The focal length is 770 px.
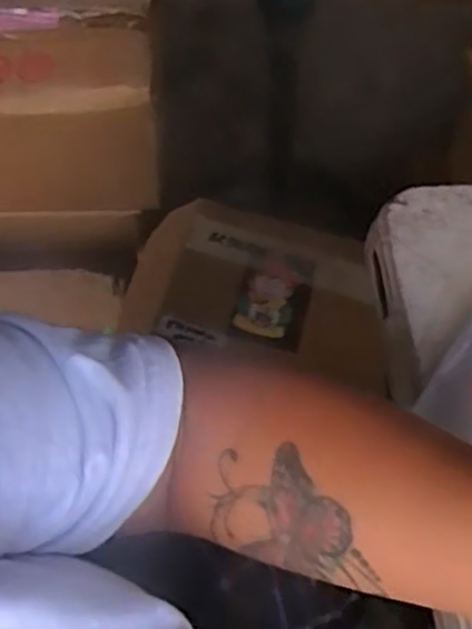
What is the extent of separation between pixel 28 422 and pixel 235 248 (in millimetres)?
632

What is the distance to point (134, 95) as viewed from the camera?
973 mm

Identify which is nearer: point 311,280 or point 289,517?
point 289,517

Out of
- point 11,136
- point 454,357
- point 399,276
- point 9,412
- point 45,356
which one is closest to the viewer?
point 9,412

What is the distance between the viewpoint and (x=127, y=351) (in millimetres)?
334

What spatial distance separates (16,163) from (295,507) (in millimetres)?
882

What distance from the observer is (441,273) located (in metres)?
0.484

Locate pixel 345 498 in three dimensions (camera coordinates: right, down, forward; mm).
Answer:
(43, 72, 305)

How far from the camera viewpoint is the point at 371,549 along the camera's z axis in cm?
30.2

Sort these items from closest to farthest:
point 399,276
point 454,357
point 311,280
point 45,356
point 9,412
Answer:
point 9,412, point 45,356, point 454,357, point 399,276, point 311,280

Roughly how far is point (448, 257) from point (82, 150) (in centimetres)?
69.4

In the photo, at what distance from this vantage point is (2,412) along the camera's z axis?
273mm

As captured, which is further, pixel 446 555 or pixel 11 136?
pixel 11 136

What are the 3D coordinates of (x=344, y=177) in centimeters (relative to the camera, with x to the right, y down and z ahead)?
(22.5, -28.6, 159.5)

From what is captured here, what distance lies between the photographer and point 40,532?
292 mm

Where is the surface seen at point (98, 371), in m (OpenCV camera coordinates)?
(-0.055, 0.023, 0.303)

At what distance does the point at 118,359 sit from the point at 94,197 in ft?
2.869

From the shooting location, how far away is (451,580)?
290mm

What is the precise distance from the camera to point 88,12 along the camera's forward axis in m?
1.029

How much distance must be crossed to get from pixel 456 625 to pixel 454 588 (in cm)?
11.8

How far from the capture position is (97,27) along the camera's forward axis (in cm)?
100.6

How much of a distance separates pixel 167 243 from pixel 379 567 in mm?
656

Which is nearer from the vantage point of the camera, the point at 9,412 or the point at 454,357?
the point at 9,412
